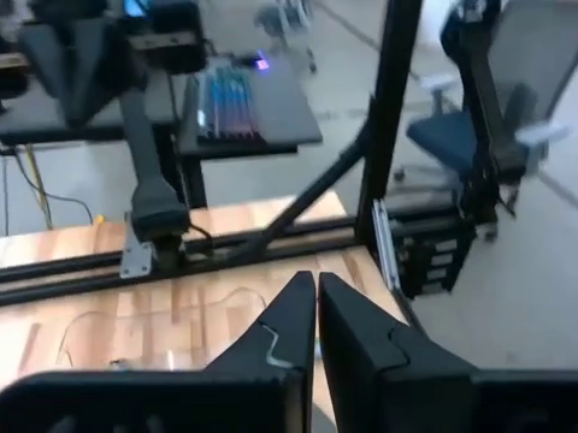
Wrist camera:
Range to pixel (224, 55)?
127 centimeters
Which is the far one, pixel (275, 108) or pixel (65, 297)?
pixel (275, 108)
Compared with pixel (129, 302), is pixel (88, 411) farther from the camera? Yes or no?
no
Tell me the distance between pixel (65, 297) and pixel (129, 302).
11 centimeters
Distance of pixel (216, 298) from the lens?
64 centimeters
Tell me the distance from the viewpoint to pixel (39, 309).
62 centimeters
